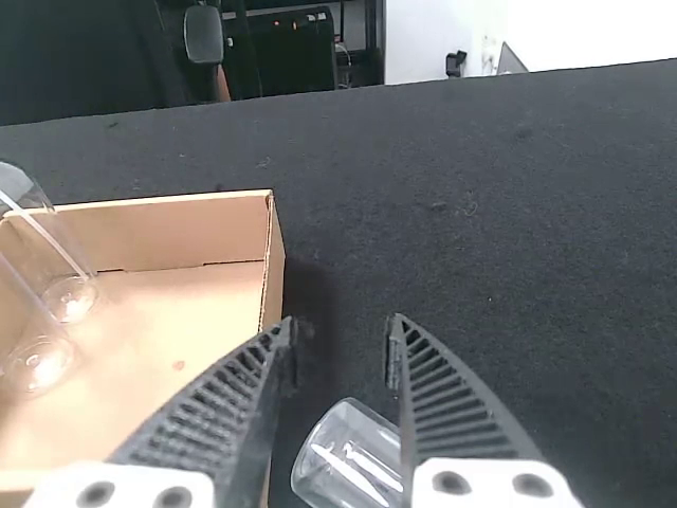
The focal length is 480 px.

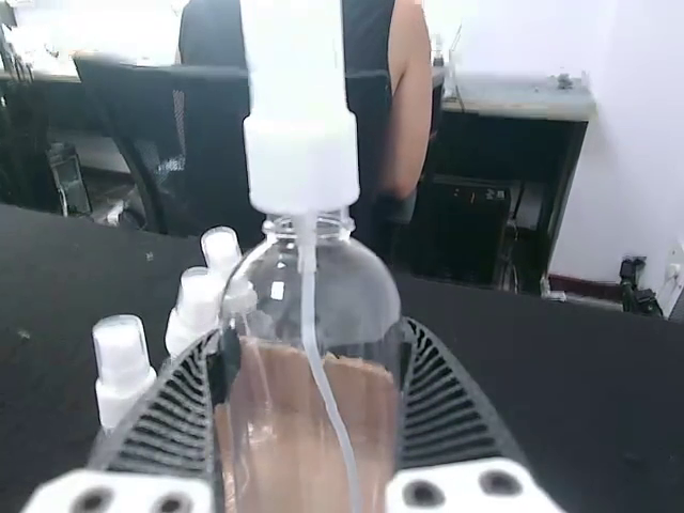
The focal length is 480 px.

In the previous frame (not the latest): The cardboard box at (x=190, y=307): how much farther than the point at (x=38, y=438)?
4.6 cm
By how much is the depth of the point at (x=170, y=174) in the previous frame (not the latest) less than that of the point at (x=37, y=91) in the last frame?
143.4 cm
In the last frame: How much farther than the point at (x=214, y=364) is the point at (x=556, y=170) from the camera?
134.5 cm
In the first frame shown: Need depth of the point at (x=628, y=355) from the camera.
22.7 cm
